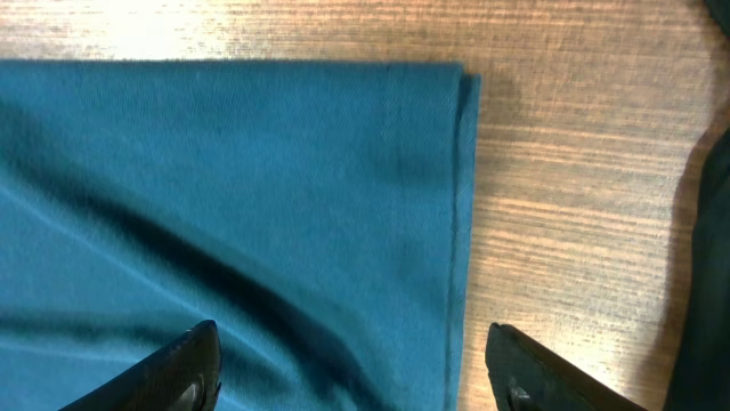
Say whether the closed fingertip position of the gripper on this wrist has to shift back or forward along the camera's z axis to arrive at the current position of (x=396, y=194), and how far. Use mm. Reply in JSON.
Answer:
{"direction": "forward", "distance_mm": 45}

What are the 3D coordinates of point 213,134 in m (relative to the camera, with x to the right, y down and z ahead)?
(-0.058, -0.028, 0.146)

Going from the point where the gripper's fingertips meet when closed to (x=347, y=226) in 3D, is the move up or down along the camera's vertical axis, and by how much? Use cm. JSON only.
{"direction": "up", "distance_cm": 2.6}

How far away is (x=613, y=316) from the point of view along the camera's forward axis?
0.141 meters

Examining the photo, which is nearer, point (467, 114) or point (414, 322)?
point (467, 114)

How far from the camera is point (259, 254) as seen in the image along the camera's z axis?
0.164 m

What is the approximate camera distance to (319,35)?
0.450ft

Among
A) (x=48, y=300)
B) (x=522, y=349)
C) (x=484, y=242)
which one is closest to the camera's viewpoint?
(x=522, y=349)

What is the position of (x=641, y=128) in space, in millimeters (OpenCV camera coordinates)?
(94, -26, 123)

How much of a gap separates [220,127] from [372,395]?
0.136 meters

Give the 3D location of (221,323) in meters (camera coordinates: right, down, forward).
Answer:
(-0.066, 0.056, 0.174)

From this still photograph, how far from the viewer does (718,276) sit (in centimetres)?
12.4

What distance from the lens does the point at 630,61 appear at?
0.119 m

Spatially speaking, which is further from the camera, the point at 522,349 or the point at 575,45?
the point at 575,45

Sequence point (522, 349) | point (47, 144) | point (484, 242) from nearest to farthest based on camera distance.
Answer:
point (522, 349) → point (484, 242) → point (47, 144)

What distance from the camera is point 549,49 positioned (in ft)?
0.403

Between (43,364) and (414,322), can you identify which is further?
(43,364)

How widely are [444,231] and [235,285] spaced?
99 mm

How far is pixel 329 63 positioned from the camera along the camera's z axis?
13.7cm

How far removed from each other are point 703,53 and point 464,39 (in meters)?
0.073

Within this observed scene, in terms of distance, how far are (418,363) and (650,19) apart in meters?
0.151

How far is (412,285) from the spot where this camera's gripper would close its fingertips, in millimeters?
60

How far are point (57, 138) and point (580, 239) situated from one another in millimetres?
223

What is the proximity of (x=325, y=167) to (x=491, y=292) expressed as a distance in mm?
83

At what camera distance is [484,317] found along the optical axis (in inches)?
5.98

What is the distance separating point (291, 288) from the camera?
16.5cm

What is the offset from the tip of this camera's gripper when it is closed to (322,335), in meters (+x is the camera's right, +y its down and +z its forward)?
(-0.018, 0.025, 0.074)
